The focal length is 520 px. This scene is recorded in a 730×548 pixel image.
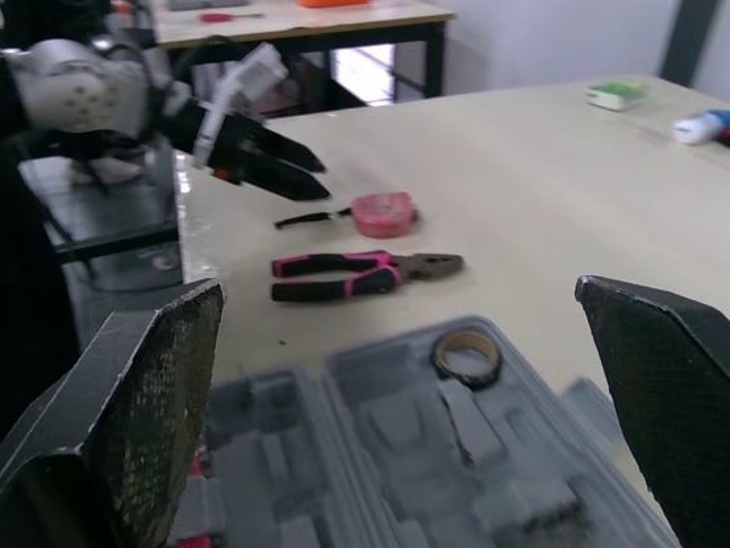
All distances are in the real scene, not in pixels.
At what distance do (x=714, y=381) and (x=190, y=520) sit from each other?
23.1cm

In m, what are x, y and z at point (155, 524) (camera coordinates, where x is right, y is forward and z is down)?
(-0.028, 0.068, 0.033)

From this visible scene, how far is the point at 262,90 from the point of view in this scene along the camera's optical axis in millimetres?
440

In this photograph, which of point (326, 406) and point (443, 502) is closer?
point (443, 502)

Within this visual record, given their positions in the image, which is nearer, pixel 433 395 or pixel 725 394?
pixel 725 394

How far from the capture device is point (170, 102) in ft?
1.361

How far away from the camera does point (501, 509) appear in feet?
0.816

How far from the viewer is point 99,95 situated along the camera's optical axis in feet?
1.223

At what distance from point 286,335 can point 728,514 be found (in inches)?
12.40

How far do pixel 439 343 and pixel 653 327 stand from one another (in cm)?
25.5

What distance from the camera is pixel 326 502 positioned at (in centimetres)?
25.0

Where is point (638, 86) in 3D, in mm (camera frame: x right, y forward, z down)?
(400, 750, -275)

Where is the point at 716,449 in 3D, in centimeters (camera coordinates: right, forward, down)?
(4.5, 6.6, 2.2)

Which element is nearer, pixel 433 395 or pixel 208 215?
pixel 433 395

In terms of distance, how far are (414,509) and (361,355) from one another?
0.334 ft

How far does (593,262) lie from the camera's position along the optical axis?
1.428ft

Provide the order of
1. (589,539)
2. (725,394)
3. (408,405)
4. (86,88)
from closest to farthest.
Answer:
(725,394), (589,539), (408,405), (86,88)

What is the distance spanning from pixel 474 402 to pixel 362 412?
0.065m

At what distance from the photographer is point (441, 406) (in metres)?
0.302

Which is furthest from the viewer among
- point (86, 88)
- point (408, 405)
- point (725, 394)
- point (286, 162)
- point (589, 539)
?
point (286, 162)

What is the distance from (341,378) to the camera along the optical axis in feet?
1.018

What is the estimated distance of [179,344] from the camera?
0.078 m
